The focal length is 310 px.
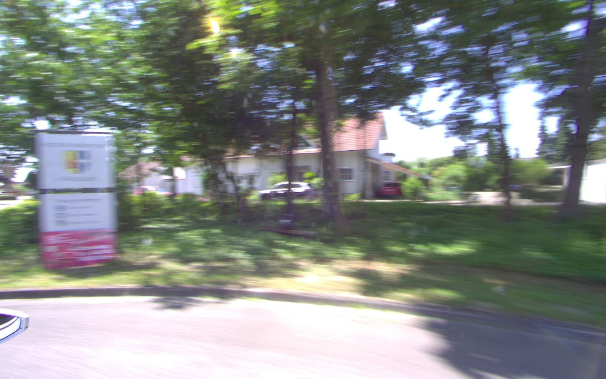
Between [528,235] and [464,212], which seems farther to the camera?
[464,212]

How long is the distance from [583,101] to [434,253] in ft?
19.1

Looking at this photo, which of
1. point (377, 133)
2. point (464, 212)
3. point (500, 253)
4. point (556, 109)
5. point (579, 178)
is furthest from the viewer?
point (377, 133)

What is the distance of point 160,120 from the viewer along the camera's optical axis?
1058 centimetres

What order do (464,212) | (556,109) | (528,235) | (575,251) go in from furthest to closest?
(556,109), (464,212), (528,235), (575,251)

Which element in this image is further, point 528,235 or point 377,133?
point 377,133

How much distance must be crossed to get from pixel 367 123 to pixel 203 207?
10726mm

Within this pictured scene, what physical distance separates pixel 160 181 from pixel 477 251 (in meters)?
37.0

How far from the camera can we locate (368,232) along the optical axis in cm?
759

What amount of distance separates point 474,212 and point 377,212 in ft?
11.1

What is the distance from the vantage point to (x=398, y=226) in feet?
30.2

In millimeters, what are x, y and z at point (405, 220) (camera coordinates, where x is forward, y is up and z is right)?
(10000, -770, 3280)

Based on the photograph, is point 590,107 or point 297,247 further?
point 590,107

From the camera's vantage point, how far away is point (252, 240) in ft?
24.5

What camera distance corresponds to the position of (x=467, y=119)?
12381 mm

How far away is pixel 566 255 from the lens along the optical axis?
199 inches

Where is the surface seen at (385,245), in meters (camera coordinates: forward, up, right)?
(6.51, -1.01, 1.72)

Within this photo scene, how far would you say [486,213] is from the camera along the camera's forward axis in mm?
10874

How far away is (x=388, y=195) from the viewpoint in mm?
26499

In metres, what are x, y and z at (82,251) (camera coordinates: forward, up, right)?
(6.13, -1.07, -4.36)

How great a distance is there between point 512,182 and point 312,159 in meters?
21.6

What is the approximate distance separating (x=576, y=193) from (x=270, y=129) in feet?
26.5

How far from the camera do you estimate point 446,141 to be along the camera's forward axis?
41.2 feet
